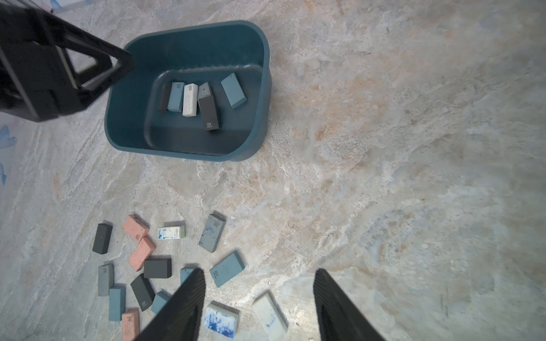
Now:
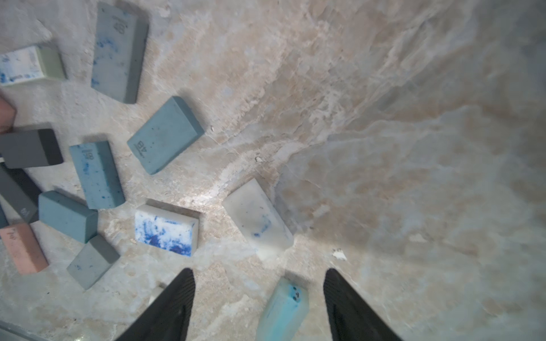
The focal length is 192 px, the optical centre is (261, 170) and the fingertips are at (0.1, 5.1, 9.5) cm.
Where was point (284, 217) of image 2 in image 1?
[282, 315]
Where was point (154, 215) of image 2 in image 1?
[216, 310]
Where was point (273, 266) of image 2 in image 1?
out of view
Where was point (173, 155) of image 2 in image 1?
[229, 278]
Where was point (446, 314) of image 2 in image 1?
out of view
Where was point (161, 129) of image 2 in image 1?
[227, 266]
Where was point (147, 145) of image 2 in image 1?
[219, 273]
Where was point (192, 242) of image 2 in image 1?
[234, 329]
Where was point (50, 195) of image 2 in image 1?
[160, 294]
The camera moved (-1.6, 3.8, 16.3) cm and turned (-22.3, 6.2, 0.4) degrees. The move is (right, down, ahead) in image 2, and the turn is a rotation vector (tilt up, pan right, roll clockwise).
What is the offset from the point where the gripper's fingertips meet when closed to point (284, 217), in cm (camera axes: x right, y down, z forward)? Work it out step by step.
Match in image 1: (282, 315)
Lens distortion: small
Without the rotation = (282, 315) rotated by (22.3, -6.2, -0.4) degrees = (260, 220)
Disparity in x = 260 − 284 = -24 px
Pixels from centre = 260 − 261 = -1 px
Depth = (focal length × move right − pixels from centre × move ahead) ÷ disparity = (192 × (-1.6) − (-1) × 16.3) ÷ (-24) = (-307.2 − (-16.3)) ÷ (-24) = -290.9 ÷ (-24) = 12.1 cm
Right of the camera ≈ 1.5 cm
Down from the camera ≈ 2.7 cm
From the fingertips = (right, down, depth) − fingertips = (1.5, 2.7, 12.1) − (0.1, 5.1, 9.5) = (1.4, -2.4, 2.6) cm
Between the fingers? no
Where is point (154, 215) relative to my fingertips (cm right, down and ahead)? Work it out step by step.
Match in image 1: (216, 310)
Lens distortion: small
Without the rotation = (216, 310) rotated by (22.3, -6.2, -0.4) degrees = (204, 220)
Disparity in x = 204 − 154 = 50 px
Pixels from centre = 204 − 261 = -57 px
Depth = (focal length × move right − pixels from centre × move ahead) ÷ disparity = (192 × (-1.6) − (-57) × 16.3) ÷ 50 = (-307.2 − (-929.1)) ÷ 50 = 621.9 ÷ 50 = 12.4 cm
Right of the camera ≈ -6.9 cm
Down from the camera ≈ 2.7 cm
From the fingertips = (right, down, depth) − fingertips = (-6.9, 2.7, 12.4) − (0.1, 5.1, 9.5) = (-7.0, -2.4, 2.9) cm
Between the fingers? no
